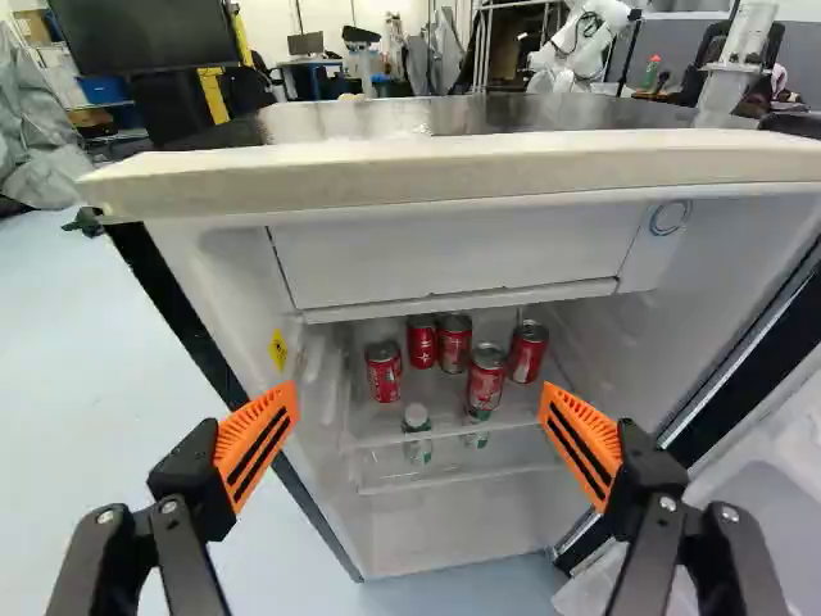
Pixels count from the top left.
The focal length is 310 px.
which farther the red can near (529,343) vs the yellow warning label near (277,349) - the red can
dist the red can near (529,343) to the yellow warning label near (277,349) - 14.3 in
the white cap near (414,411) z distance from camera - 20.3 in
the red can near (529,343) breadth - 2.0 in
